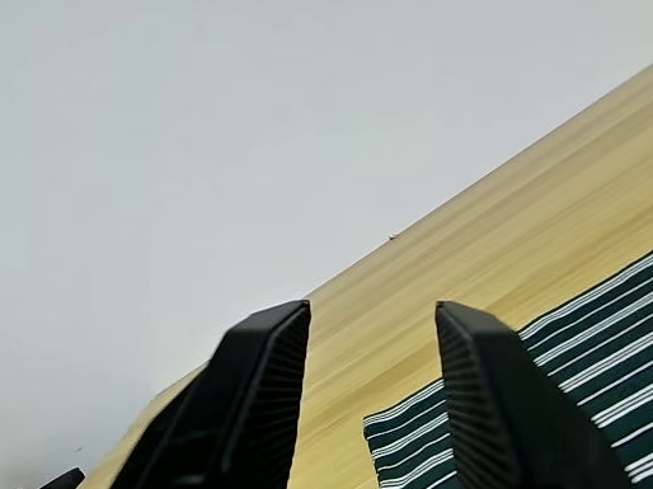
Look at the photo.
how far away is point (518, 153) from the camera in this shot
732 mm.

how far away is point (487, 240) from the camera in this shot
513 mm.

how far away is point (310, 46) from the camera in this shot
681 mm.

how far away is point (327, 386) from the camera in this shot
418 mm.

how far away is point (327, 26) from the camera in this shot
668 mm.

